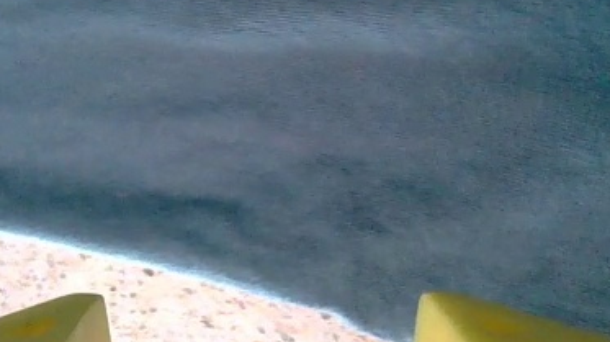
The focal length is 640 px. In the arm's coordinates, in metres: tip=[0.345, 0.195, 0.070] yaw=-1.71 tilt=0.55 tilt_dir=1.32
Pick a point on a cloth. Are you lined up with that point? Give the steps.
Cloth: at (352, 5)
Going straight down, the gripper lands at: (396, 156)
Error right in the picture ≈ -0.011 m
Error up in the picture ≈ 0.033 m
Picture right, in the arm's axes = (cos(yaw), sin(yaw)) = (cos(-1.71), sin(-1.71)) = (-0.139, -0.990)
Picture up, in the arm's axes = (-sin(yaw), cos(yaw)) = (0.990, -0.139)
Move = error right * picture right + error up * picture up = -0.011 * (-0.139, -0.990) + 0.033 * (0.990, -0.139) = (0.034, 0.006) m
Target = tip + move = (0.345, 0.195) + (0.034, 0.006) = (0.379, 0.201) m
Length of the move = sqrt(0.034^2 + 0.006^2) = 0.035 m
Lined up (within 0.02 m)? 0.035 >= 0.02, so no
